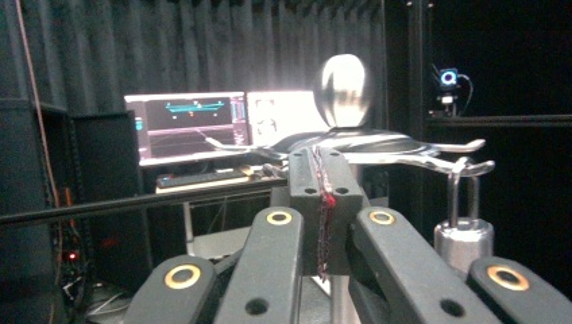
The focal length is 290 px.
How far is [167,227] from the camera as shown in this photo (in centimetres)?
201.0

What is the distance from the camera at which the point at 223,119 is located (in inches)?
62.87

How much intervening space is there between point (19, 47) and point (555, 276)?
2.220 metres

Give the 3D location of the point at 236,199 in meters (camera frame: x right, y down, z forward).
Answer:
(-0.343, 0.255, 2.034)

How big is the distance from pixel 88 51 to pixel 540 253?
2.400 meters

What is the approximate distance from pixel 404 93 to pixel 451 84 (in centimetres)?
20.8

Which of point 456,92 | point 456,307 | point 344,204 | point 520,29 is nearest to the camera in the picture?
point 456,307

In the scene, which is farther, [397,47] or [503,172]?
[397,47]

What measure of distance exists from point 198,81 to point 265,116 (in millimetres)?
590

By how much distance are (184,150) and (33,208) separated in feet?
2.141

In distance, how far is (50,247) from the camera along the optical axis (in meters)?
1.121

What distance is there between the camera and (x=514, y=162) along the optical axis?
1.102 meters

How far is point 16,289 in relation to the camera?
110.9 cm

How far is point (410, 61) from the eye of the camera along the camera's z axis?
1406 mm

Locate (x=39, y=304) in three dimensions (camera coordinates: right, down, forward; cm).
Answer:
(-96.8, 55.8, 114.3)

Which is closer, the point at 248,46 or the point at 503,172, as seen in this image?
the point at 503,172

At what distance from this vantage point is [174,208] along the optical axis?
79.49 inches

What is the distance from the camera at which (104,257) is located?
1.737 m

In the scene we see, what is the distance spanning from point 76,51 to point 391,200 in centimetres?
195.9

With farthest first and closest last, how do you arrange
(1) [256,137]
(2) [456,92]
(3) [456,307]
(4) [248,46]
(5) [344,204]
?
1. (4) [248,46]
2. (1) [256,137]
3. (2) [456,92]
4. (5) [344,204]
5. (3) [456,307]

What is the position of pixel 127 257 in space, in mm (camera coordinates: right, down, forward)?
(-873, 522, 1602)

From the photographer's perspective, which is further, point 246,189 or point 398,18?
point 398,18

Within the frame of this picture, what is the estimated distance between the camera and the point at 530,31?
1038mm
